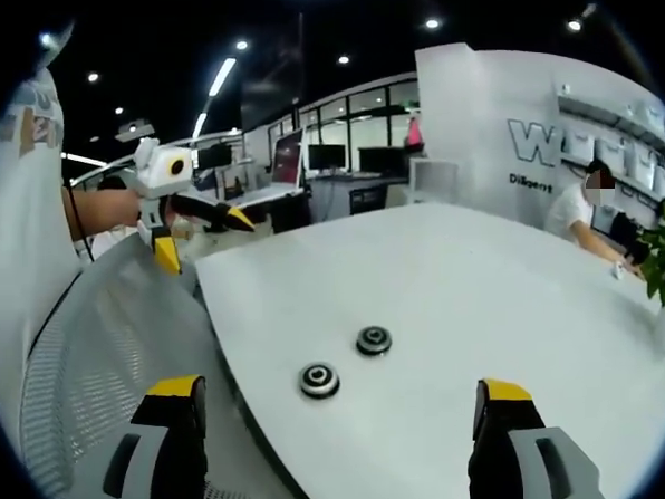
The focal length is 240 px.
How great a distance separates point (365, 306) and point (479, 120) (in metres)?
2.437

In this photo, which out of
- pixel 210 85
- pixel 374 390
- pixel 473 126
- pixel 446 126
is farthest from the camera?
pixel 210 85

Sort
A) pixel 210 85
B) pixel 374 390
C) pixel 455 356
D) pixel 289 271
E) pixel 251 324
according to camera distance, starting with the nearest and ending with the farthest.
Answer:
pixel 374 390 → pixel 455 356 → pixel 251 324 → pixel 289 271 → pixel 210 85

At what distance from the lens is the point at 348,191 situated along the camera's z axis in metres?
2.238

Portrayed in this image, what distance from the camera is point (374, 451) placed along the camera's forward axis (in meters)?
0.151

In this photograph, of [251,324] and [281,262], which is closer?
[251,324]

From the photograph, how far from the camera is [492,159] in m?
1.832

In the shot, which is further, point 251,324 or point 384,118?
point 384,118

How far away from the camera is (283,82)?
2.022 ft

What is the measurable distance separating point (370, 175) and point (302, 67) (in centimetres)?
198.3

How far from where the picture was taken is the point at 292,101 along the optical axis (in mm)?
598

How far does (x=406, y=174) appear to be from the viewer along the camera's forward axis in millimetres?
2585

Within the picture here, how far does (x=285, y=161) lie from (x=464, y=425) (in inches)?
39.30

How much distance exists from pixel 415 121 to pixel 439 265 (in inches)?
91.59

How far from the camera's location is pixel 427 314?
33.5cm

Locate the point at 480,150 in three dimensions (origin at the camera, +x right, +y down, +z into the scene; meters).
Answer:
(1.470, -1.030, 1.887)

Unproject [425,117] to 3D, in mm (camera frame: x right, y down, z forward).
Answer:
(1002, -1463, 2155)

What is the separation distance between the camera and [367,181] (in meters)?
2.253

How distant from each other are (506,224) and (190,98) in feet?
14.498

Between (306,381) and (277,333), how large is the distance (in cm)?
11.3

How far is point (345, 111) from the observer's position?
12.390ft

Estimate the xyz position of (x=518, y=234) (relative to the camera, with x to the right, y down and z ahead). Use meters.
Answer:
(0.701, -0.069, 0.692)

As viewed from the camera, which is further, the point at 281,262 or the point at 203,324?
the point at 281,262
